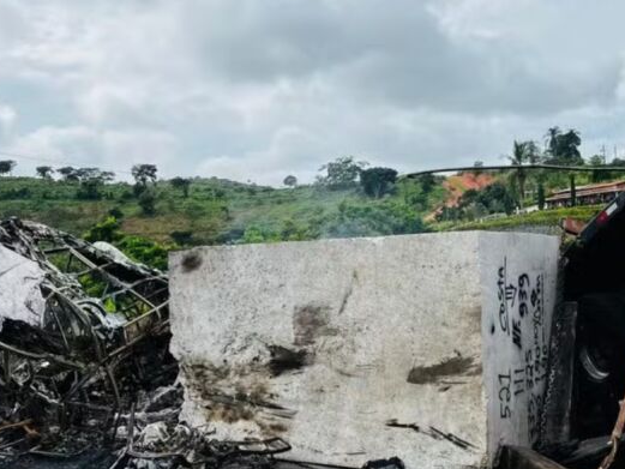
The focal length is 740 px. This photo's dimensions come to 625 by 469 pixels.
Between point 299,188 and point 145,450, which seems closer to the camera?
point 145,450

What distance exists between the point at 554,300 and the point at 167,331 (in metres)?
4.96

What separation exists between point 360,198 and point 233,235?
4225 mm

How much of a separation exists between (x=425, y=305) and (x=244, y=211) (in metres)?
32.6

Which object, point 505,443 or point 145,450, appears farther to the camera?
point 145,450

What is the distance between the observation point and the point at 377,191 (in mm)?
25209

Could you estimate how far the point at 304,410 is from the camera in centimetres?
637

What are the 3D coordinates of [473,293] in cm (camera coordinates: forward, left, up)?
(543, -119, -44)

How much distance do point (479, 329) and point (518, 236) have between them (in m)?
0.96

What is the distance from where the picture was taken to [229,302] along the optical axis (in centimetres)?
681

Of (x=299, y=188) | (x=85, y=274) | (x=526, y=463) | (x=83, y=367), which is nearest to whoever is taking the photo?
(x=526, y=463)

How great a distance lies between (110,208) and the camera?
46524 millimetres

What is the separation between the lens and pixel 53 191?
52.6 metres

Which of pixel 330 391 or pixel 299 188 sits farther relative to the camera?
pixel 299 188

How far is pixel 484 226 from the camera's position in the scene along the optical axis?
62.6ft

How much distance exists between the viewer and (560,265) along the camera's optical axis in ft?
21.3

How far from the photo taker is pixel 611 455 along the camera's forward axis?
4.75 metres

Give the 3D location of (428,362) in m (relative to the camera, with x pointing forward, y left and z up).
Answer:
(5.64, -0.90, -0.99)

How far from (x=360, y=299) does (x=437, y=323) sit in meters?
0.72

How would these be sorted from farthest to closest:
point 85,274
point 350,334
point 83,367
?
point 85,274
point 83,367
point 350,334

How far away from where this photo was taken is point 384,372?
5898 mm

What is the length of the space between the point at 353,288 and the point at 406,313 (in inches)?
21.0

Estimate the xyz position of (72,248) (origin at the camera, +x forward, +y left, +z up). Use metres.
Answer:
(10.76, 3.46, -0.21)
